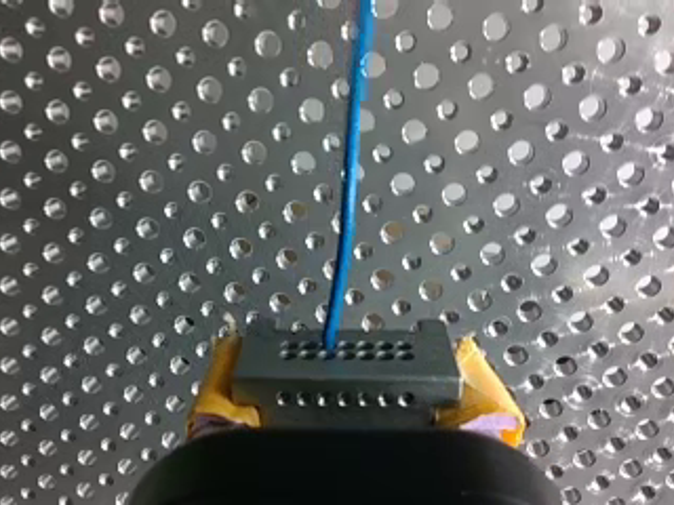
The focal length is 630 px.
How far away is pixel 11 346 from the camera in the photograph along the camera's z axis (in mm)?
290

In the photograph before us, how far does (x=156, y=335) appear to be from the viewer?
0.919ft

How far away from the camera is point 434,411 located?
11.6cm

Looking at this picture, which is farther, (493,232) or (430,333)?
(493,232)

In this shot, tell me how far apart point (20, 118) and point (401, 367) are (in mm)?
212

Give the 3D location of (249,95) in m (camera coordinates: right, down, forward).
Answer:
(-0.033, -0.060, 0.244)

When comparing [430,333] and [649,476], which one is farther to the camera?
[649,476]

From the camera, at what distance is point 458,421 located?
11.5 centimetres

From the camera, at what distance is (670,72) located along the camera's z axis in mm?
224

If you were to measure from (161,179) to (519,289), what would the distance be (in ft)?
0.49

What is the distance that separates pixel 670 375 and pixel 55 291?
263 millimetres

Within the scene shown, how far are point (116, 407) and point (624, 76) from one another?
255 millimetres

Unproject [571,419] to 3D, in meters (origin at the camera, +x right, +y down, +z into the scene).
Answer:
(0.099, 0.071, 0.267)

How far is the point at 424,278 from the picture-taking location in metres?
0.26

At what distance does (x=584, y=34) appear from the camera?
0.733 feet

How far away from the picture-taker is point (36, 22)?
0.25 metres

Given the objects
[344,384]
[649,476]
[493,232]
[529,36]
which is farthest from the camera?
[649,476]

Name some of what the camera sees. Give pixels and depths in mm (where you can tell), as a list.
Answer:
- dark grey connector [348, 373]: 116 mm
- blue cable [348, 190]
